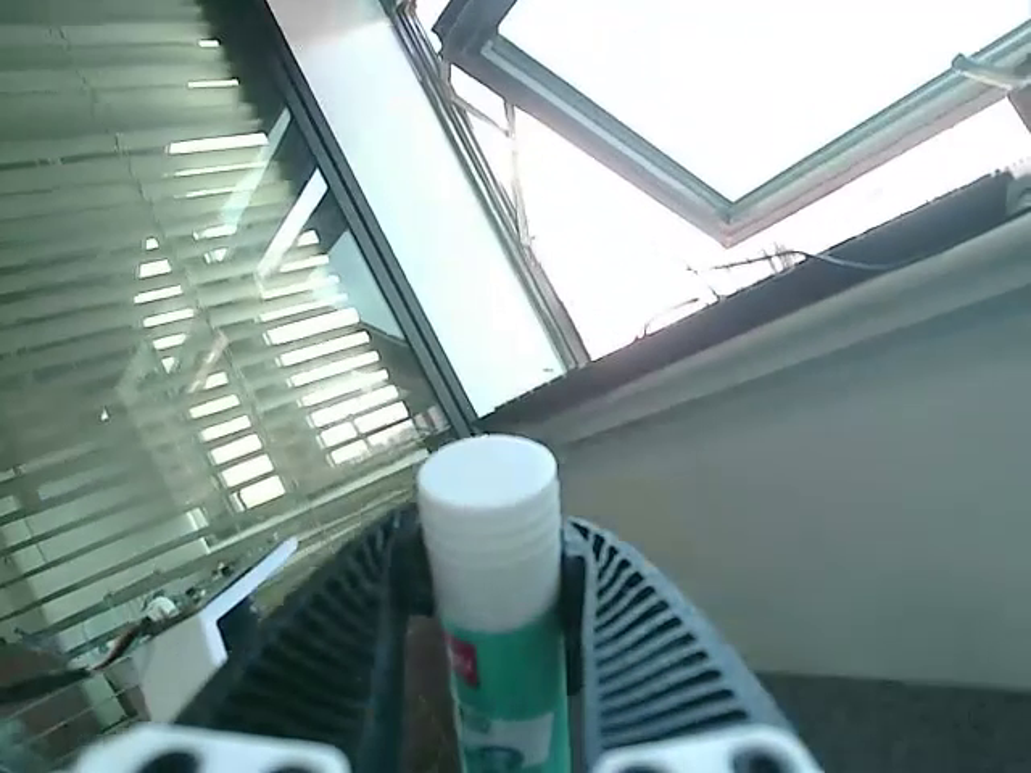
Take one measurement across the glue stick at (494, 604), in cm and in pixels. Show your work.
Real span ~ 1.9 cm
Edges: (438, 607), (557, 602)
Span in the image = sqrt((557 - 438)**2 + (607 - 602)**2) = 119 px
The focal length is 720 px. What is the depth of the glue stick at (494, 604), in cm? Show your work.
Depth = focal length * real span / span in the image = 720 * 1.9 / 119 = 11.5 cm
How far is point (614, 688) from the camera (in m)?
0.085
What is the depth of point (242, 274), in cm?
71.5
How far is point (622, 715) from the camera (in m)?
0.081
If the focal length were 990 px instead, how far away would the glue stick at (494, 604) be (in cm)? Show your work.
Depth = focal length * real span / span in the image = 990 * 1.9 / 119 = 15.8 cm
